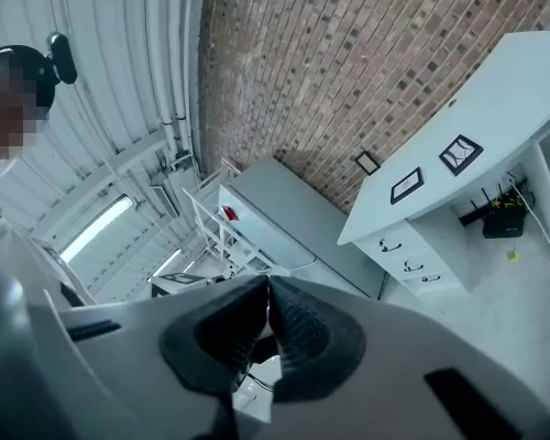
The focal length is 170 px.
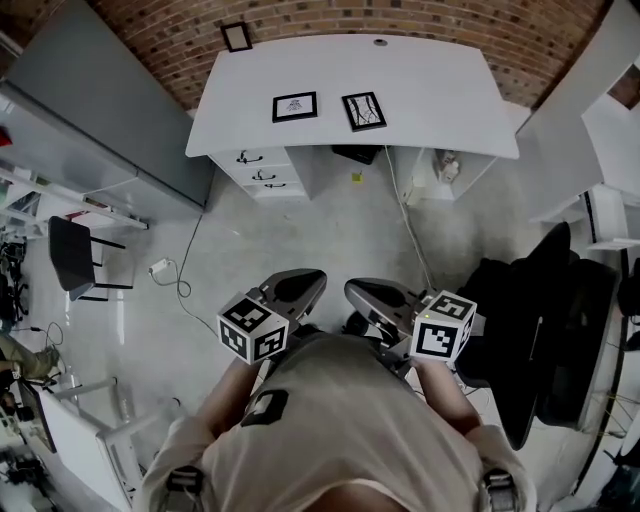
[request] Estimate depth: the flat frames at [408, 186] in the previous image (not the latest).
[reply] Its depth is about 52.2 centimetres.
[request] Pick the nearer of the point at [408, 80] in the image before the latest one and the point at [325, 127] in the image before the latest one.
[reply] The point at [408, 80] in the image before the latest one.
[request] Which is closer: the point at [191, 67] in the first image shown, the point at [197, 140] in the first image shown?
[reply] The point at [191, 67] in the first image shown is closer to the camera.
